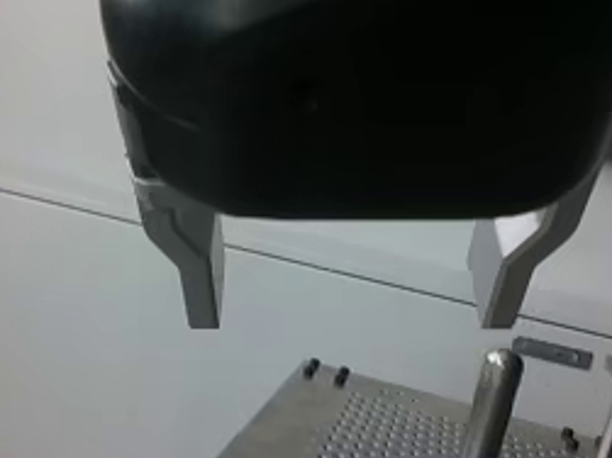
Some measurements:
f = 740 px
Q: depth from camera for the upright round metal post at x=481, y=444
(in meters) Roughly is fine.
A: ~0.2 m
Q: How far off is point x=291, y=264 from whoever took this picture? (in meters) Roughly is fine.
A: ~1.2 m
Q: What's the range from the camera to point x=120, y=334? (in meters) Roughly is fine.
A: ~1.3 m
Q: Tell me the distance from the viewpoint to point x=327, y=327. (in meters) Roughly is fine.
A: ~1.2 m
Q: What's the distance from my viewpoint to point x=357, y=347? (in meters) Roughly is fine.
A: ~1.2 m
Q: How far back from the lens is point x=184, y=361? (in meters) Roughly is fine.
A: ~1.3 m
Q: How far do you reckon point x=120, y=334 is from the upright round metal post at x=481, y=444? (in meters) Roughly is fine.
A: ~1.1 m
